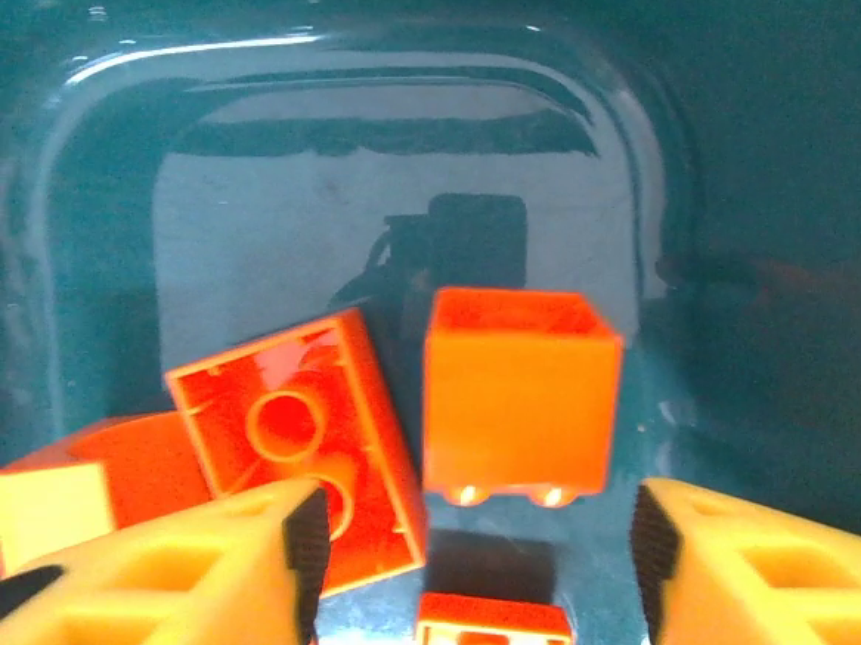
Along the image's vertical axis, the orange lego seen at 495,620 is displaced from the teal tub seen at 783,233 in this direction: down.
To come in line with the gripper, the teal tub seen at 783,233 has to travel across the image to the left.
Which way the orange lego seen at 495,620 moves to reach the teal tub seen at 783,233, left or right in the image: right.
